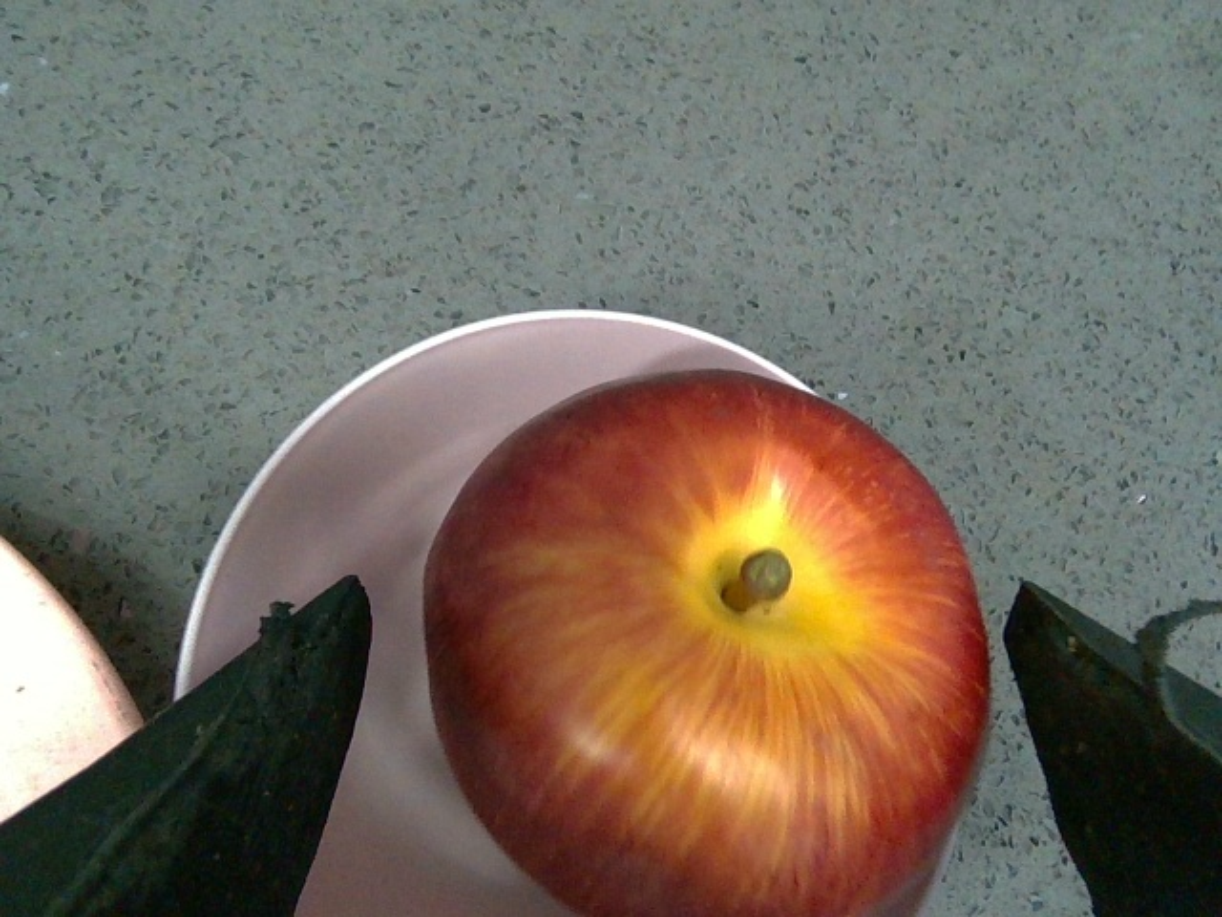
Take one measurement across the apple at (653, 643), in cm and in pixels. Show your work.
Physical size ≈ 6.7 cm
Endpoints: (426, 643), (986, 643)
Size in pixels = 986 - 426 = 560 px
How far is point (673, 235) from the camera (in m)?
0.193
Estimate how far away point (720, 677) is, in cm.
8.0
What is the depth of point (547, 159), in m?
0.195
